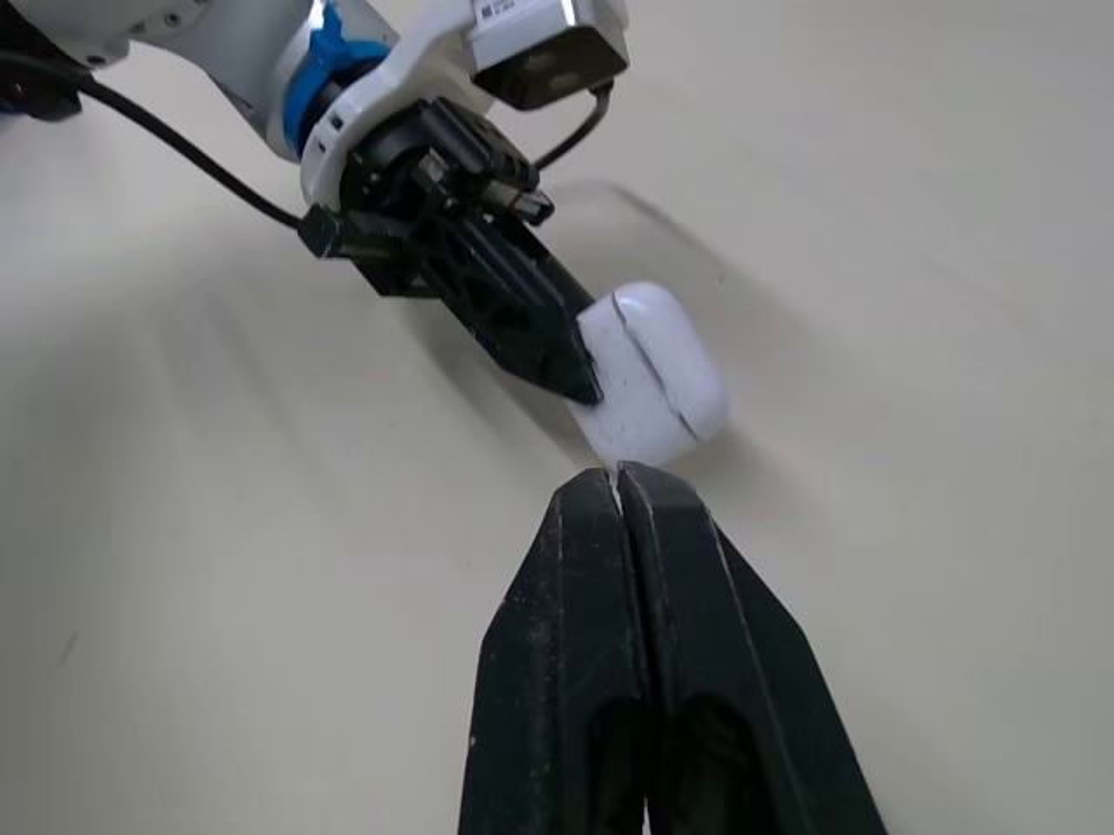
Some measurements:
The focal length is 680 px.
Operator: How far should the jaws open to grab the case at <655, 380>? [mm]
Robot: 42 millimetres
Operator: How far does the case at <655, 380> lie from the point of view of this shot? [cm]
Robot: 19.3 centimetres
